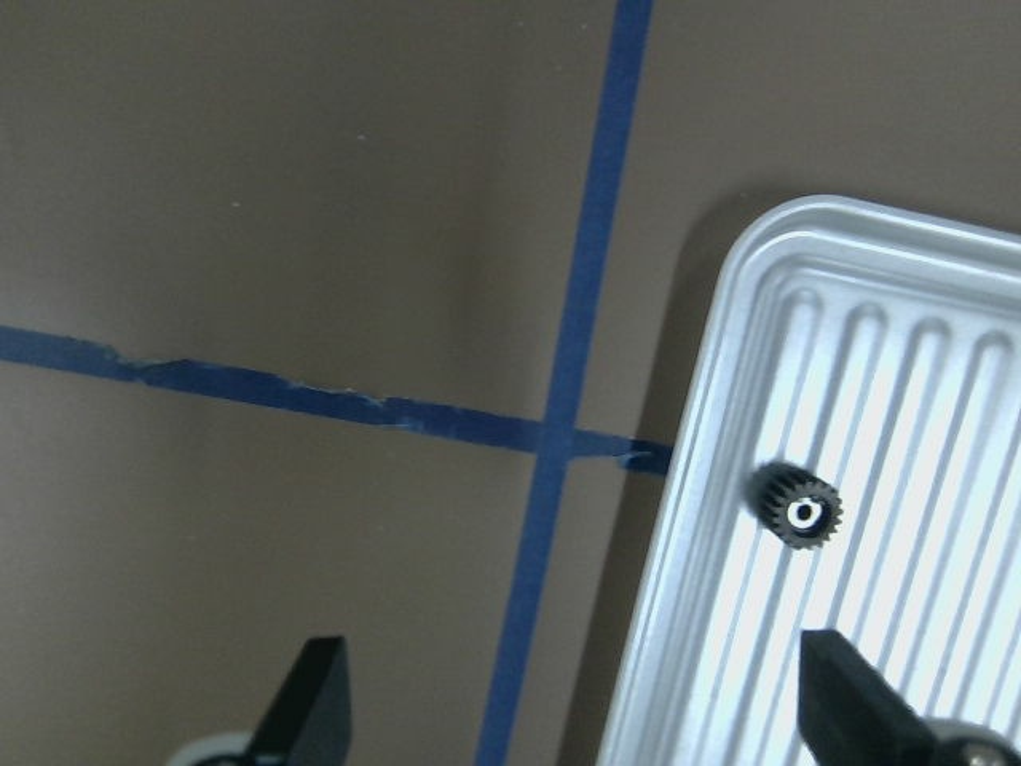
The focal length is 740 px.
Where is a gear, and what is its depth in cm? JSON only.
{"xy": [795, 503], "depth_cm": 21.5}
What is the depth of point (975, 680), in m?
0.236
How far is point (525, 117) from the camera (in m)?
0.209
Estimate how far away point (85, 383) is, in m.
0.215
